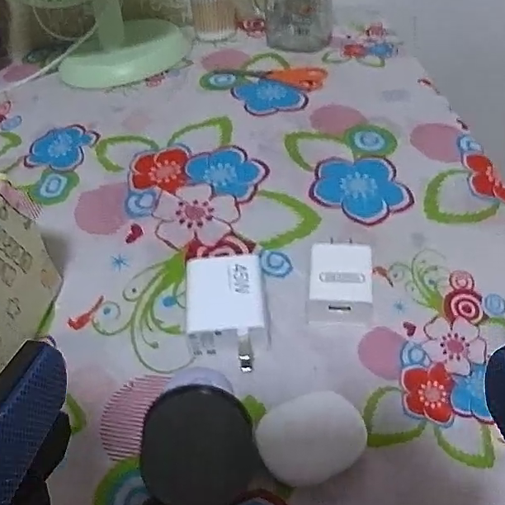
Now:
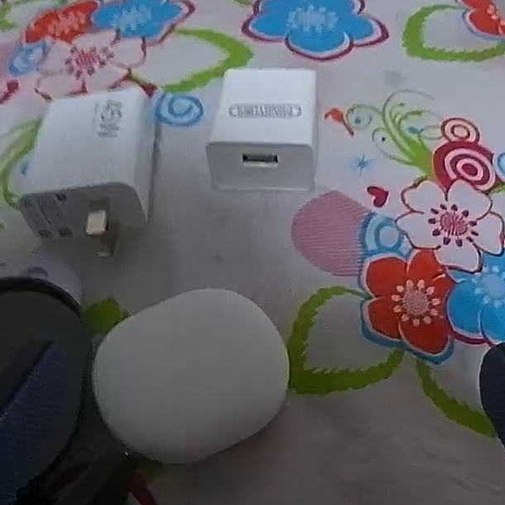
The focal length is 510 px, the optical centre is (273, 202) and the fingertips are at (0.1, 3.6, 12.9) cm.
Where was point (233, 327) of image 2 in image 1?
[336, 412]
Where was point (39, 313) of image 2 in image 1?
[215, 407]
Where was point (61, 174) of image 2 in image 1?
[214, 318]
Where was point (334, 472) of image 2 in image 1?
[393, 489]
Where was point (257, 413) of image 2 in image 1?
[349, 459]
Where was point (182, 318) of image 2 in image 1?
[307, 408]
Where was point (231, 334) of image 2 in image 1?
[335, 416]
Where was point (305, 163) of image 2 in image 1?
[367, 311]
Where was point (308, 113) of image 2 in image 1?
[369, 279]
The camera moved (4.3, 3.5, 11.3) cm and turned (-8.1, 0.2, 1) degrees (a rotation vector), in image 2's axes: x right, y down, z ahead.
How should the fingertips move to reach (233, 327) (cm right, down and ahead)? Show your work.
Match in image 1: (336, 412)
Lens distortion: too large to triangulate
Depth ≈ 13.7 cm
Right of the camera = (x − centre x) × depth / focal length = (233 − 273) × 13.7 / 510 = -1.1 cm
Down from the camera = (y − centre y) × depth / focal length = (327 − 202) × 13.7 / 510 = 3.4 cm
From the fingertips = (right, down, depth) − fingertips = (-1.1, 3.4, 13.7) − (0.1, 3.6, 12.9) = (-1.2, -0.2, 0.8) cm
Between the fingers? maybe
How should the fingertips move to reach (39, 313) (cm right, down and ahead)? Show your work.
Match in image 1: (215, 407)
Lens distortion: too large to triangulate
Depth ≈ 14.2 cm
Right of the camera ≈ -7.2 cm
Down from the camera ≈ 3.4 cm
From the fingertips = (right, down, depth) − fingertips = (-7.2, 3.4, 14.2) − (0.1, 3.6, 12.9) = (-7.3, -0.2, 1.3) cm
Between the fingers? no
